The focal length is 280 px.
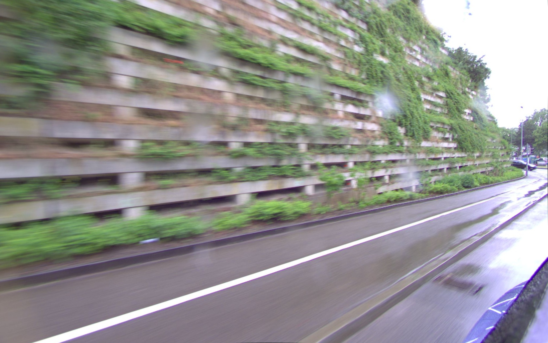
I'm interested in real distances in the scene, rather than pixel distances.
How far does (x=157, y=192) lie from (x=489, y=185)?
742 inches

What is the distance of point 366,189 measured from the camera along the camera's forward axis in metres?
9.00

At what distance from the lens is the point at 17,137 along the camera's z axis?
13.8ft

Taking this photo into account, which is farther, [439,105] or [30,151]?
[439,105]

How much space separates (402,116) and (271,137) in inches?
326

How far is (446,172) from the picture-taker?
1556 centimetres

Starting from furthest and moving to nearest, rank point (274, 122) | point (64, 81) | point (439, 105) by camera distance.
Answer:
point (439, 105), point (274, 122), point (64, 81)

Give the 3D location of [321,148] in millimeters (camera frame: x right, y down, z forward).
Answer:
(1630, -595, 8991)

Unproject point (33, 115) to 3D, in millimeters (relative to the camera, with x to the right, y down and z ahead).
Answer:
(-3596, -766, 4301)

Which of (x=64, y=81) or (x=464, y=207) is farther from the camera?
(x=464, y=207)

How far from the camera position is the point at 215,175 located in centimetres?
637

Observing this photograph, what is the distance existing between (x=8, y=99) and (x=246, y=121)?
4484 mm

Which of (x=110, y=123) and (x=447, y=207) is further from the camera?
(x=447, y=207)

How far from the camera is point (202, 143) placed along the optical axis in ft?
21.1

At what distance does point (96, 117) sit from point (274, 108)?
13.8 feet

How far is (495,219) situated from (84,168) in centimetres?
912

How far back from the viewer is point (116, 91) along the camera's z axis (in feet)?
16.8

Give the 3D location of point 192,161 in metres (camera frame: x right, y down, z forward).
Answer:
(-1.60, -0.14, 5.86)

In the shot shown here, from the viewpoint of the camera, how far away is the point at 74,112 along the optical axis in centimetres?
470

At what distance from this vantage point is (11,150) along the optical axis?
412cm

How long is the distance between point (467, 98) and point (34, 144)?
27396 mm

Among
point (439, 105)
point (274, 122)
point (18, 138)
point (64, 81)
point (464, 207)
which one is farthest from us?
point (439, 105)

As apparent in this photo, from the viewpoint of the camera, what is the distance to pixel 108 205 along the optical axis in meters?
4.78
